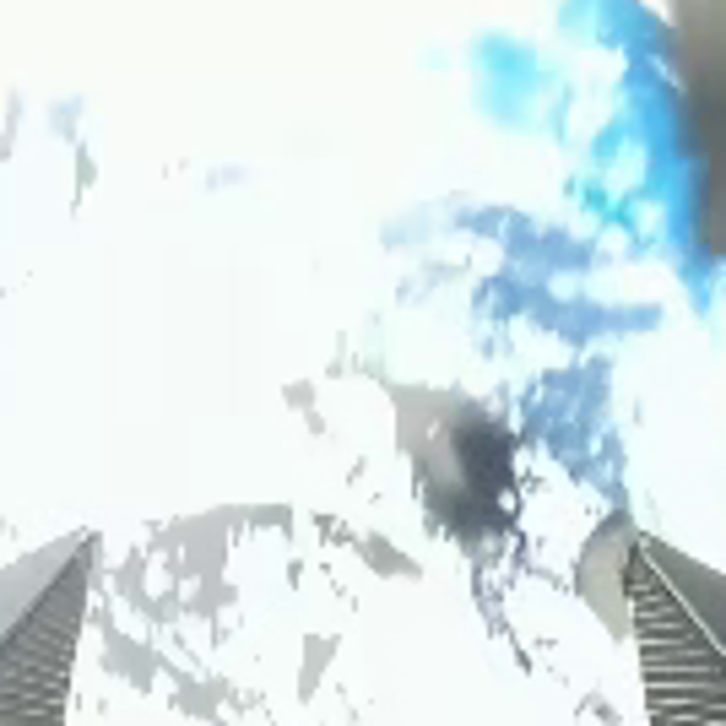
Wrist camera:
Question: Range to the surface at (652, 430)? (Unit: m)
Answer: 0.534 m

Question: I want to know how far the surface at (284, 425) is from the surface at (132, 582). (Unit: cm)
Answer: 7.9 cm

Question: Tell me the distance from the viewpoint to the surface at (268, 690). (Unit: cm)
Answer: 42.8 cm

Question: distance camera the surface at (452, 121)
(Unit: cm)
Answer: 53.1 cm

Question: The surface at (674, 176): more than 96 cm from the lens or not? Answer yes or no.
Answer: no

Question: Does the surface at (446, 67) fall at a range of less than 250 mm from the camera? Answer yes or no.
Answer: no

